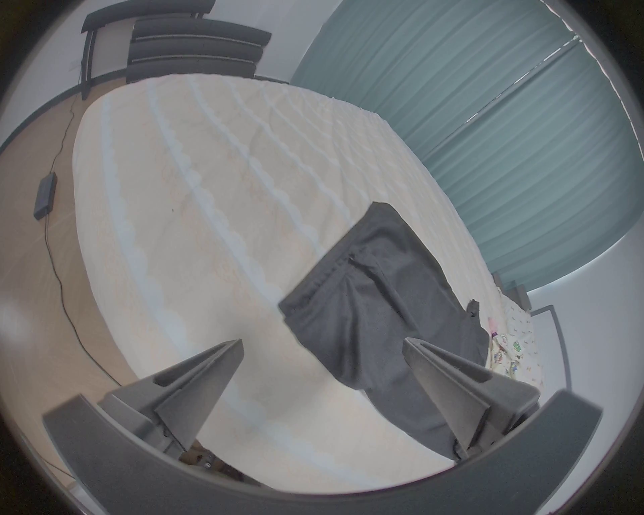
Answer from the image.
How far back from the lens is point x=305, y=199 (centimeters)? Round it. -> Depth: 21 cm.
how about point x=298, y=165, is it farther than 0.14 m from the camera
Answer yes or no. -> yes
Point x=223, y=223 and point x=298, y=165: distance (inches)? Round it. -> Looks like 6 in.
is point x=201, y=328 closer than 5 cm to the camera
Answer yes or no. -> no
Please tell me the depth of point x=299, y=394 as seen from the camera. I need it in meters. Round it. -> Somewhere near 0.12 m.
